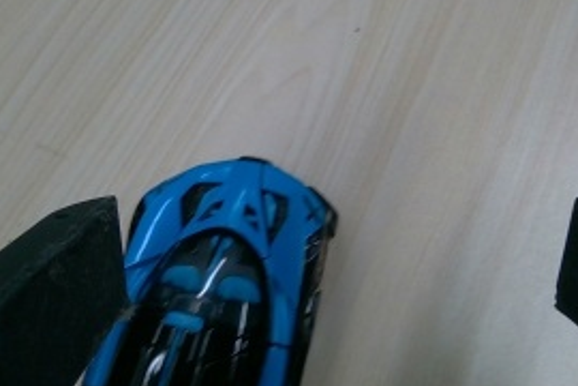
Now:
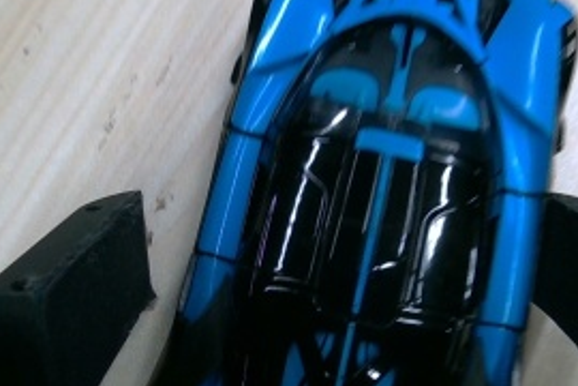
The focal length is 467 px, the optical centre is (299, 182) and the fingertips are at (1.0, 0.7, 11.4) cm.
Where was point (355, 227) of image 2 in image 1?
[158, 377]
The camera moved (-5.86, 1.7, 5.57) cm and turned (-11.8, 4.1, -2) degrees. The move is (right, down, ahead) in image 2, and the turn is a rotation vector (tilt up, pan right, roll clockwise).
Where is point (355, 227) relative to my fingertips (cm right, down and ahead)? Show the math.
Match in image 1: (158, 377)
Lens distortion: small
Corrected for the turn = (158, 377) rotated by (11.8, -4.1, 2) degrees = (125, 270)
Shift in x = 125 - 355 = -230 px
Pixels from centre = 125 - 299 = -174 px
Depth = (focal length * move right - pixels from centre * move ahead) / shift = (467 * (-5.86) - (-174) * 5.57) / (-230) = (-2736.62 - (-969.18)) / (-230) = -1767.44 / (-230) = 7.7 cm
Right of the camera = (x - centre x) * depth / focal length = (355 - 299) * 7.7 / 467 = 0.9 cm
Down from the camera = (y - centre y) * depth / focal length = (227 - 182) * 7.7 / 467 = 0.7 cm
From the fingertips = (right, down, depth) - fingertips = (0.9, 0.7, 7.7) - (1.0, 0.7, 11.4) = (-0.1, 0.0, -3.7) cm
Between the fingers? maybe
